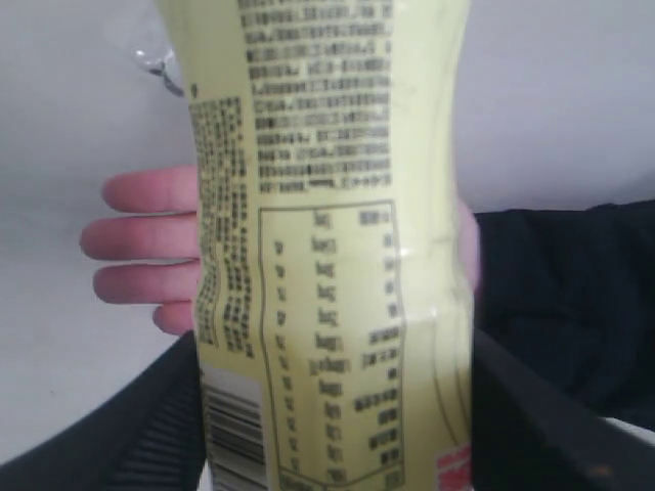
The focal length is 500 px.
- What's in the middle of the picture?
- A pale yellow container with printed text
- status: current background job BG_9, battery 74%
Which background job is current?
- The current background job is BG_9.
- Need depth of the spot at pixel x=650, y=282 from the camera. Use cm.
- 21 cm
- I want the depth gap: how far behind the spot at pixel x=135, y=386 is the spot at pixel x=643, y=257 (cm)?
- 12 cm
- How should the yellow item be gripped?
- Gently, around its sides, avoiding the person's hand
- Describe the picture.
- A pale yellow container covered in printed text is seen close up between dark gripper fingers, with a person's hand and dark sleeve behind it against a light grey surface.
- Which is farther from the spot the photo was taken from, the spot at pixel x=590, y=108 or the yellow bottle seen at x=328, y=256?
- the spot at pixel x=590, y=108
